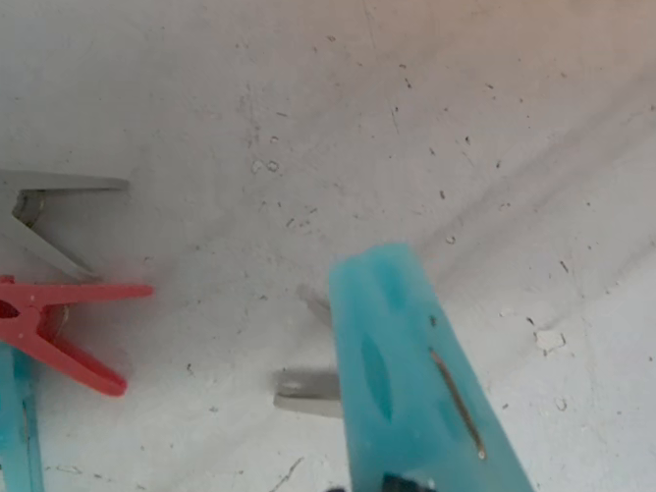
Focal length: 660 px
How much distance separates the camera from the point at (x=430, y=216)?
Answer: 20.6 centimetres
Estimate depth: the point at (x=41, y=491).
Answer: 20.4 centimetres
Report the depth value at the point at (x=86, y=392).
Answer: 20.6 centimetres
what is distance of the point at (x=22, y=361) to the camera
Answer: 20.0 centimetres
